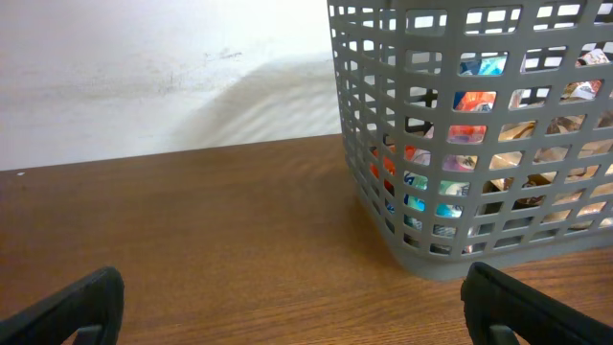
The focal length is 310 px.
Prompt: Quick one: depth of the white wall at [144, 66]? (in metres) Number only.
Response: 0.53

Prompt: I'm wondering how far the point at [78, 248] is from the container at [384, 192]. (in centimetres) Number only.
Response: 37

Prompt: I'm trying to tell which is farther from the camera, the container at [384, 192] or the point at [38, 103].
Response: point at [38, 103]

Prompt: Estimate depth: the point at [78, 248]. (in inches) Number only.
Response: 15

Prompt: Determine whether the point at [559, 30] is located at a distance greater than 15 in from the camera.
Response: no

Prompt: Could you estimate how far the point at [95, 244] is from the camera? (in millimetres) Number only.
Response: 382

